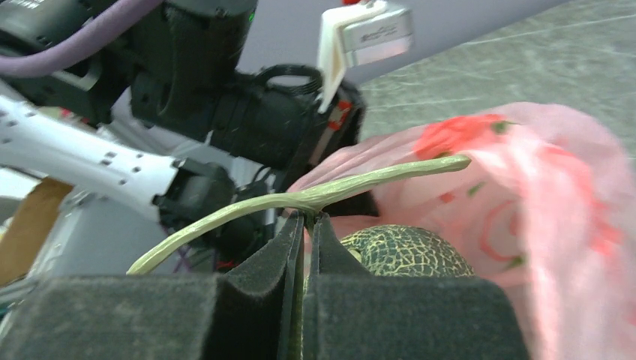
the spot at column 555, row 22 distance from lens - 18.6 in.
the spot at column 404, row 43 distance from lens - 7.4 in.
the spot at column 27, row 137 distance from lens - 12.3 in.
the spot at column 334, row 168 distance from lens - 7.8 in.
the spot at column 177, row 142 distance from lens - 28.2 in.
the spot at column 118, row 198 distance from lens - 13.8 in.
